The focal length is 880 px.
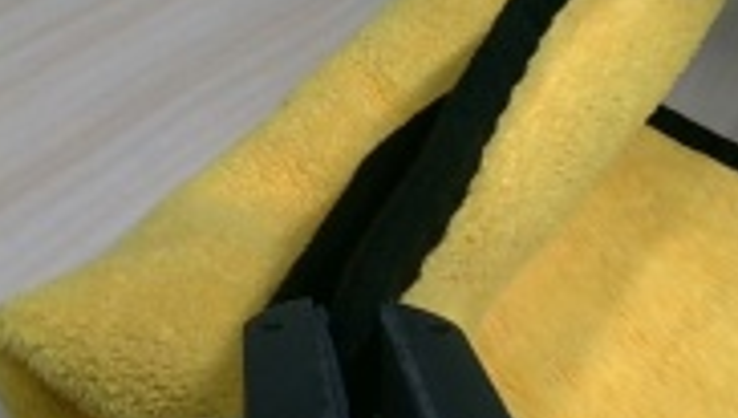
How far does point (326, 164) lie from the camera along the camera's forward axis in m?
0.182

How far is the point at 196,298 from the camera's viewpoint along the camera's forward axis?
138 millimetres

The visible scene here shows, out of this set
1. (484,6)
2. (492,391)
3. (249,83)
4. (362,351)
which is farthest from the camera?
(249,83)

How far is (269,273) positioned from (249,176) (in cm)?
3.3

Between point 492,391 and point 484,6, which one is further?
point 484,6

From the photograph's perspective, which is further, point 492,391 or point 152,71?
point 152,71

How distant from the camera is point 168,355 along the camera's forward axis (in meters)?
0.124

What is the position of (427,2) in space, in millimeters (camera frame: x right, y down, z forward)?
(13, -49, 222)

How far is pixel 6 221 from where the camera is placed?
195 millimetres

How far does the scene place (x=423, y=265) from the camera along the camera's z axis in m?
0.138

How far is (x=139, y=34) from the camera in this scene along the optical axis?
24.6 cm

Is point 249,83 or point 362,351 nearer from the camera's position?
point 362,351

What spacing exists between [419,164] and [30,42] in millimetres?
134

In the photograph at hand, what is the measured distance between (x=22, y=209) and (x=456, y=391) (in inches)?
5.70

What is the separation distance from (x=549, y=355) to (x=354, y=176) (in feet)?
0.207

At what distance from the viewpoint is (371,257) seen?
0.127 meters

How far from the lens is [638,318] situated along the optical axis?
0.217 meters

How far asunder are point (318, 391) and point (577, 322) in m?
0.137

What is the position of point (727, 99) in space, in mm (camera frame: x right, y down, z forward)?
(110, -33, 293)

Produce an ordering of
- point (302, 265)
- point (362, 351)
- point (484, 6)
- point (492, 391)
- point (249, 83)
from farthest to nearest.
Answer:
point (249, 83)
point (484, 6)
point (302, 265)
point (362, 351)
point (492, 391)

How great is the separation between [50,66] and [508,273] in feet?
0.446

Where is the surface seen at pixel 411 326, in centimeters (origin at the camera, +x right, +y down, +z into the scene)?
(0.5, 1.3, 9.9)

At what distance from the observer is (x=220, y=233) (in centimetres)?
16.1
